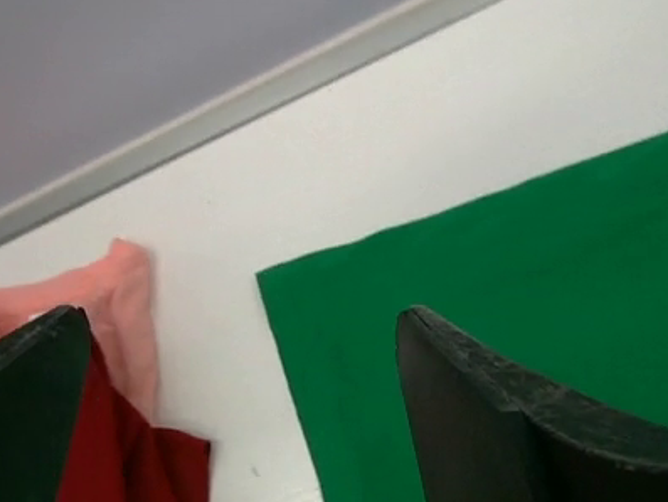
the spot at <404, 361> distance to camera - 5.7 in
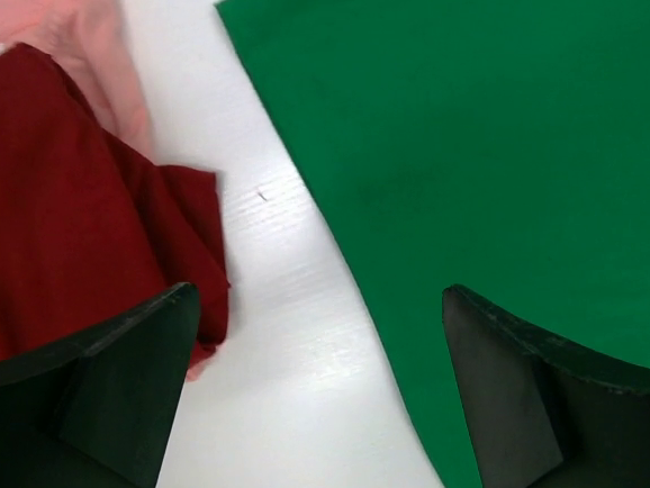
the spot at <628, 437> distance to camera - 2.1 in
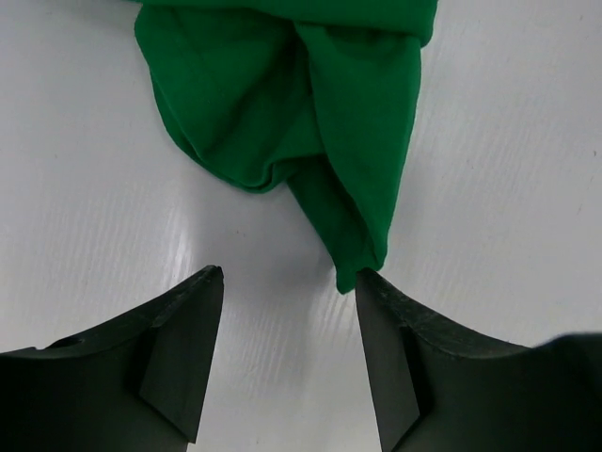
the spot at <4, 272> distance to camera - 6.5 in
